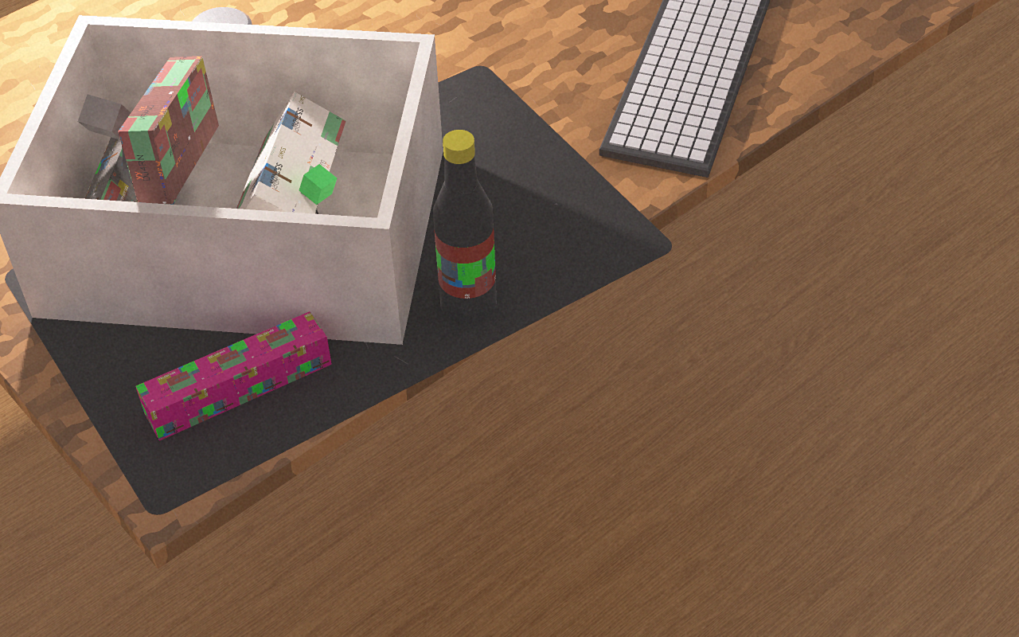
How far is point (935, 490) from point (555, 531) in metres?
0.618

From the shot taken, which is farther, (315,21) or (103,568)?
(103,568)

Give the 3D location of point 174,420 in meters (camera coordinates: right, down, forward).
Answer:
(-0.330, 0.101, 1.506)

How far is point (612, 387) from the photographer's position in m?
2.616

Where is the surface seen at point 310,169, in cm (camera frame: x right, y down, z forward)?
(-21.0, -15.8, 161.1)

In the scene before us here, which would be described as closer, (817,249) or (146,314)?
(146,314)

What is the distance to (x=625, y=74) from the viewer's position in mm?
1876

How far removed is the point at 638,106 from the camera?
1.811 meters

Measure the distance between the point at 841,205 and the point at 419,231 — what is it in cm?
144.4

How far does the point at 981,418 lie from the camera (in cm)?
255.5

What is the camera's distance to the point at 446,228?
4.949 ft

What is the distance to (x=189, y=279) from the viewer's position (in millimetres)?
1552

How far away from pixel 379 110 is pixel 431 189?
11.0 cm

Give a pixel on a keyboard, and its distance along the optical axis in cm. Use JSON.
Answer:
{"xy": [685, 84], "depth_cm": 183.4}

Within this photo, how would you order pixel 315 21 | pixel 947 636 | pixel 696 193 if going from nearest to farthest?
pixel 696 193 → pixel 315 21 → pixel 947 636

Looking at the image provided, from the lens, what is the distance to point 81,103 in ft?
5.535

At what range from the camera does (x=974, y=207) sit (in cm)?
288.8

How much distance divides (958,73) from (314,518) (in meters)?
1.646

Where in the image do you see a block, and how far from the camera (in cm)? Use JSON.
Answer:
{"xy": [103, 116], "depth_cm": 161.8}
